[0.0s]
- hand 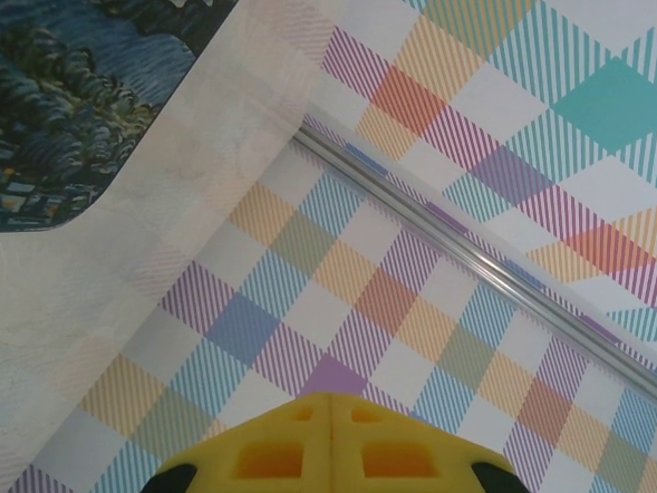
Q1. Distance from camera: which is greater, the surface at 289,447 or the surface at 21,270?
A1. the surface at 21,270

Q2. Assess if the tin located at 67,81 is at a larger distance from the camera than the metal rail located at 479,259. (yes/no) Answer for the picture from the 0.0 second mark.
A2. no

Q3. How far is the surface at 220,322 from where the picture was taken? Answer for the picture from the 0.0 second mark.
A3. 694 millimetres

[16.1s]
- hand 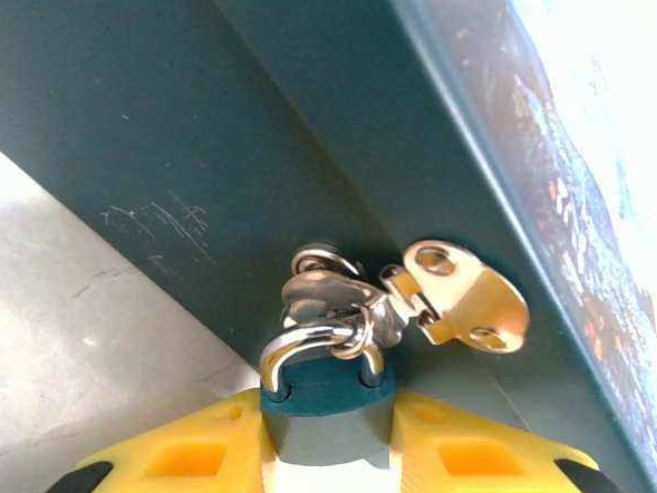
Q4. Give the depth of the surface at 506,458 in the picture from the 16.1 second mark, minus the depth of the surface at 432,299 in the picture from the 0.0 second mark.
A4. -723 millimetres

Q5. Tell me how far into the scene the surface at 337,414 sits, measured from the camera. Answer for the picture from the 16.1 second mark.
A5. 74 millimetres

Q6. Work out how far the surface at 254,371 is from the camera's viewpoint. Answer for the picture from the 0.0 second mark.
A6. 688 millimetres

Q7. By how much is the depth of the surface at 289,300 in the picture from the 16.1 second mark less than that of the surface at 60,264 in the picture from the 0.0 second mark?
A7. 204 millimetres

